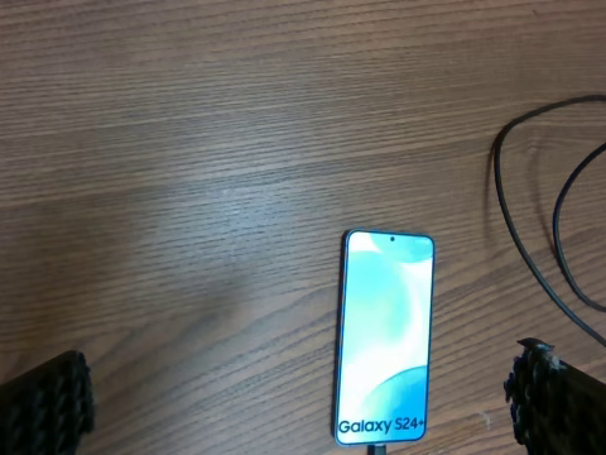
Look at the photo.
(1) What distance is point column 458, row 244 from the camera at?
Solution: 34.4cm
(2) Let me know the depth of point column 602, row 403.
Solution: 7.3cm
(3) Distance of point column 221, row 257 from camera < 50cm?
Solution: Yes
